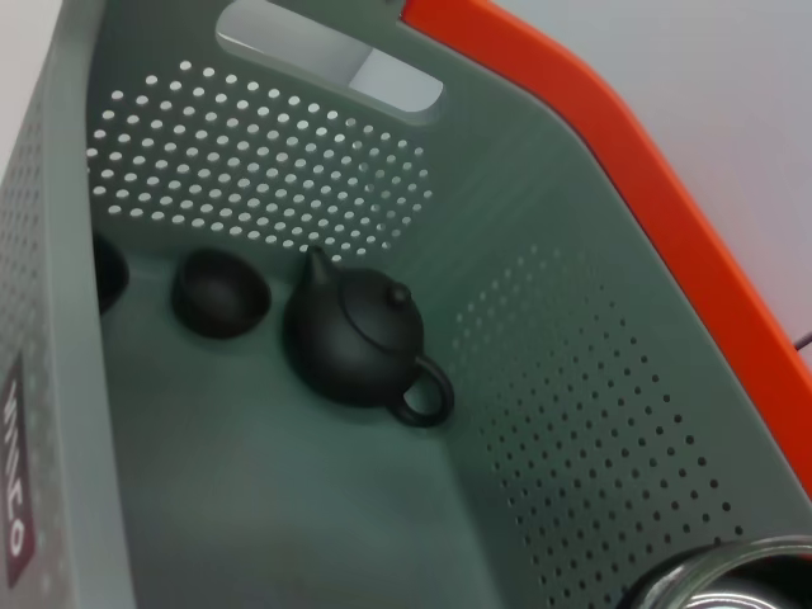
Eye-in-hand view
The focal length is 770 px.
Edge to edge, the small dark cup seen at (220,291) spans 4.4 cm.
The segment joining the small dark cup seen at (220,291) and the black teapot seen at (362,338) has a length of 7.3 cm.
From the viewpoint of this photo, the black teapot seen at (362,338) is 38.2 cm away.
